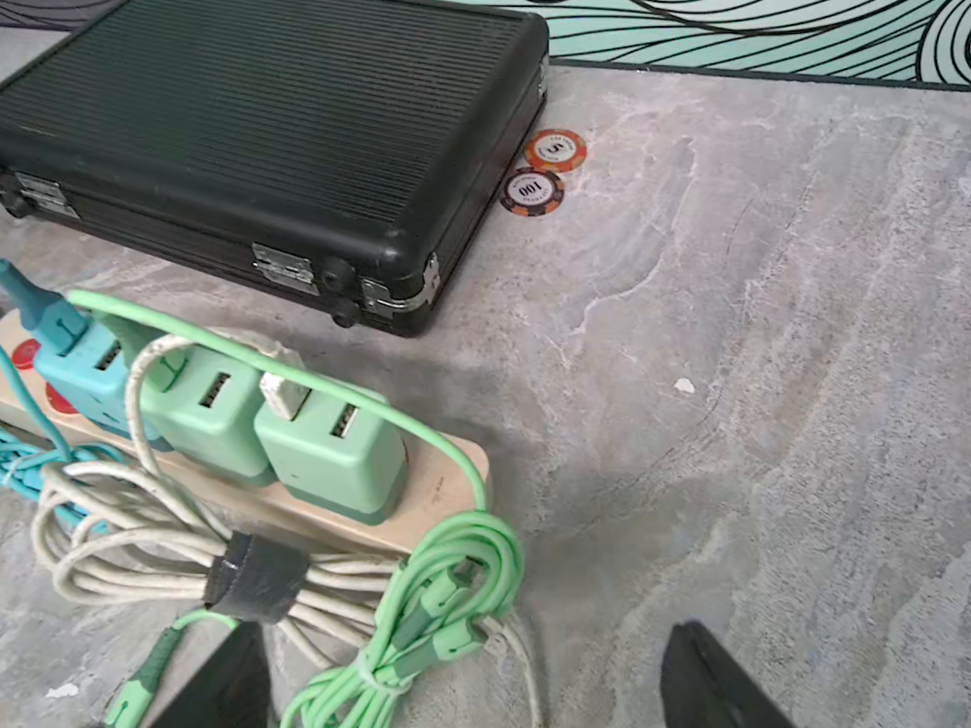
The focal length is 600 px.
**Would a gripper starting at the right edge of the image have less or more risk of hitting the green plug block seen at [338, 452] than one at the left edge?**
less

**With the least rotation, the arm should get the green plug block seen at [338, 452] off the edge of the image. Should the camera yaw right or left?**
right

